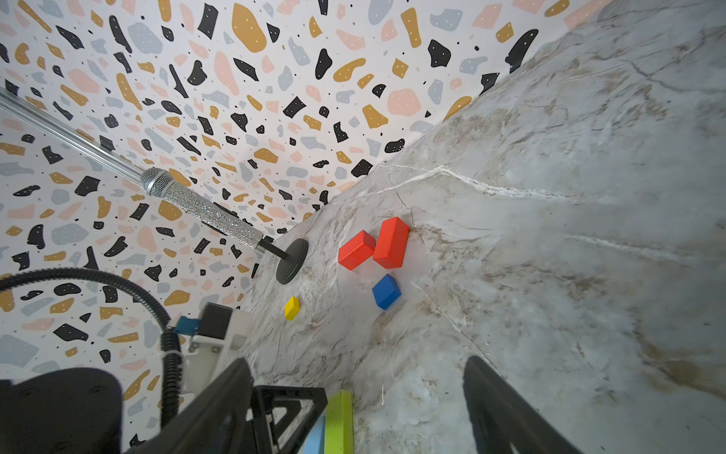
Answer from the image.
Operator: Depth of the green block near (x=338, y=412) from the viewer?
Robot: 27.6 cm.
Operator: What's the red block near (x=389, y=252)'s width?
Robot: 4.0 cm.
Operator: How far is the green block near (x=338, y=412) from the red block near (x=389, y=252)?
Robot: 17.7 cm.
